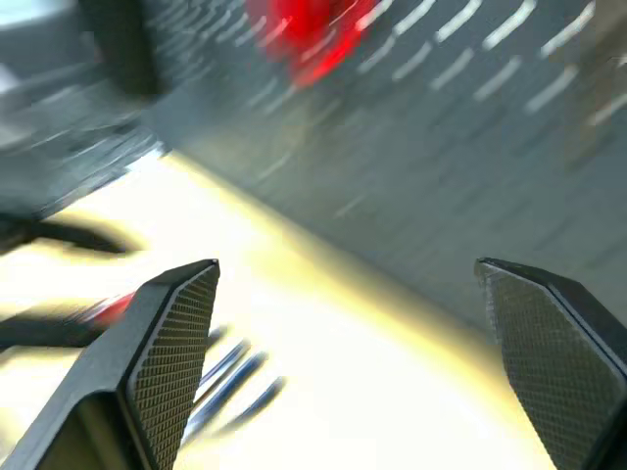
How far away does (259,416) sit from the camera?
28.1 centimetres

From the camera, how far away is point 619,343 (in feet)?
0.20

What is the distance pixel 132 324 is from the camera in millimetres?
68

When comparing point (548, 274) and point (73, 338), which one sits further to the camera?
point (73, 338)

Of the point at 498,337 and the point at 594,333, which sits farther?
the point at 498,337

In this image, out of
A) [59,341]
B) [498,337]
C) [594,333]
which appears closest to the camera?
[594,333]

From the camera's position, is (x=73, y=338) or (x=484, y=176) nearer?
(x=73, y=338)

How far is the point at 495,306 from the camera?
96 millimetres

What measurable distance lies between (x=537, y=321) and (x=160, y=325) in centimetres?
7.4

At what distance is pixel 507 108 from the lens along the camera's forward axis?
0.570ft

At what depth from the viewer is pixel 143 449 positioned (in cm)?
6.4

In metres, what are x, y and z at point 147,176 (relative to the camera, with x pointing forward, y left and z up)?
(0.562, 0.235, 0.084)

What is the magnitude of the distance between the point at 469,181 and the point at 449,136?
2.7 centimetres

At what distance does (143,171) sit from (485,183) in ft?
1.69

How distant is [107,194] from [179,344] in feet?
1.78

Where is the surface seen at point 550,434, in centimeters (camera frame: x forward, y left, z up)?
(7.4, -4.7, -3.9)

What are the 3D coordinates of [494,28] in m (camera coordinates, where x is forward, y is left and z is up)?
(0.160, -0.078, 0.086)

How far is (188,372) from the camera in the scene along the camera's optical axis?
8.1 centimetres

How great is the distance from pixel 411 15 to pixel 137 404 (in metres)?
0.19

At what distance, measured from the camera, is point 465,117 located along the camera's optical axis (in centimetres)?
18.9

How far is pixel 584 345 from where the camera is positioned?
6.4 cm

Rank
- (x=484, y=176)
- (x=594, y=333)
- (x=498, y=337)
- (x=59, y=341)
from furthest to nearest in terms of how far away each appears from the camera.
(x=484, y=176) > (x=59, y=341) > (x=498, y=337) > (x=594, y=333)
